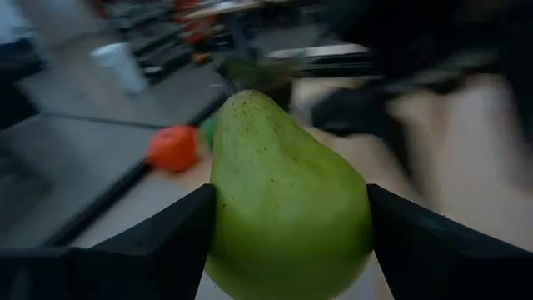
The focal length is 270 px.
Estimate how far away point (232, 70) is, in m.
0.425
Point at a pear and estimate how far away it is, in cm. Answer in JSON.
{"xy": [291, 248], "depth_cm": 8.3}
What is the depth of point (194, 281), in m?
0.082
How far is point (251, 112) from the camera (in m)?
0.109
